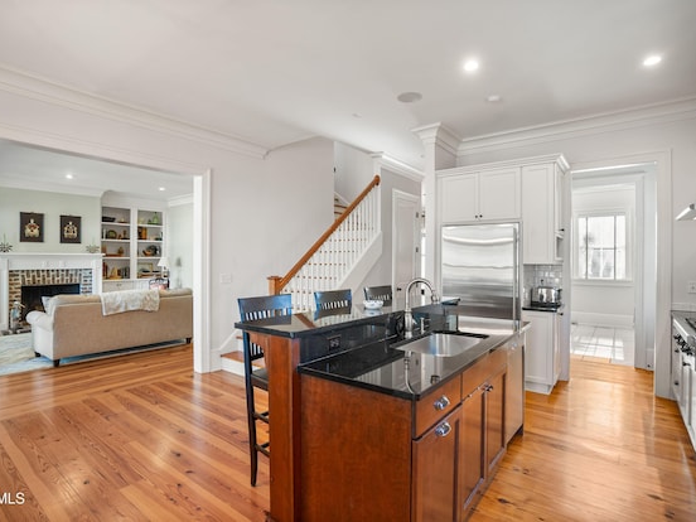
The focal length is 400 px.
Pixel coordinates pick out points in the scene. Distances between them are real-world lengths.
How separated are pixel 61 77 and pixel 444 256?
4.08 metres

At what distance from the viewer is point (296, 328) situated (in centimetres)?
196

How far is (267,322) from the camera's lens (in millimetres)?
2151

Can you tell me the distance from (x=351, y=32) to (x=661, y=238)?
11.9 feet

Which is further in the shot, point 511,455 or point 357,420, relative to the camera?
point 511,455

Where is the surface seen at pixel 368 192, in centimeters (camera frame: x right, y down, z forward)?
(30, -101, 591)

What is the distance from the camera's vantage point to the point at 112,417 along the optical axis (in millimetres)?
3374

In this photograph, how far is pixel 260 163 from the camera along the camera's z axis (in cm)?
552

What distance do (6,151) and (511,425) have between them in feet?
23.5

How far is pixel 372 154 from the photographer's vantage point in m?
5.86

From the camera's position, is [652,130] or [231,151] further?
[231,151]

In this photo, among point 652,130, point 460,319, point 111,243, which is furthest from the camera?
point 111,243

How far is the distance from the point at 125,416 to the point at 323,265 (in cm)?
290

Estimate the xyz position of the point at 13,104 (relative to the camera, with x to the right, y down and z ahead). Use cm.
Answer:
(-284, -133, 328)

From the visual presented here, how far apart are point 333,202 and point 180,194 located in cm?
438

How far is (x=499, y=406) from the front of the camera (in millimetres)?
2536

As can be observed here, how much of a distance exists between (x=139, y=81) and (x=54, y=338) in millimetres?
3385

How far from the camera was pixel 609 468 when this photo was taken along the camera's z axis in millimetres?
2739

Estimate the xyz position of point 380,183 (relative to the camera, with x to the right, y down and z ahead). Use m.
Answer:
(0.47, -1.15, 5.99)

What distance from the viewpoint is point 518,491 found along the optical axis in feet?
8.00

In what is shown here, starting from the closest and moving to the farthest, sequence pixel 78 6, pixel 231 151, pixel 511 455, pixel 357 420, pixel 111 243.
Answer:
pixel 357 420
pixel 78 6
pixel 511 455
pixel 231 151
pixel 111 243

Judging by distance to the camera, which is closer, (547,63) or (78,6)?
(78,6)

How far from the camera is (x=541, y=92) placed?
3.72 metres
